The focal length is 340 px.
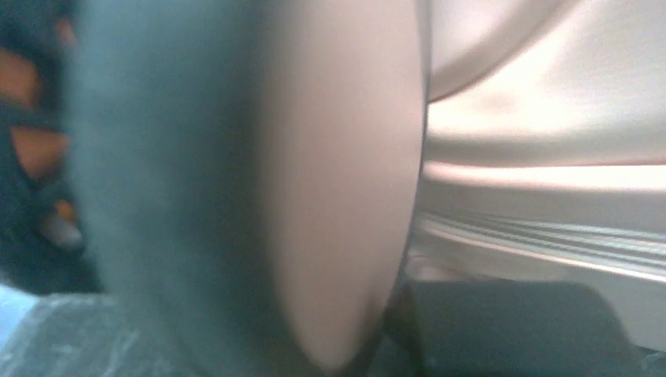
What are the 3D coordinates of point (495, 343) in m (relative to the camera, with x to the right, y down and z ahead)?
(0.015, 0.014, 0.031)

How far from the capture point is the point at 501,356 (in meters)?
0.030

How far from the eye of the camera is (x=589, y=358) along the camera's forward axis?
0.097ft

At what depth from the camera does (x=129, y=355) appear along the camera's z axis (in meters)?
0.030

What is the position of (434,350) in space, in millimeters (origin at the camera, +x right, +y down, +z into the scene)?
(10, 15, 32)

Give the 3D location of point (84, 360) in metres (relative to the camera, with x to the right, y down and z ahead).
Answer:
(-0.022, 0.015, 0.030)

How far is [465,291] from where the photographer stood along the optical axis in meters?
0.034

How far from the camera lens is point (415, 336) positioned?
0.038 meters

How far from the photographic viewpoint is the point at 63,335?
1.23 inches

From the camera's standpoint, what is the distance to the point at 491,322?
0.104ft

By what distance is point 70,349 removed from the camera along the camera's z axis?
1.20 inches

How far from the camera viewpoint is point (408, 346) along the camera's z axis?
0.042m
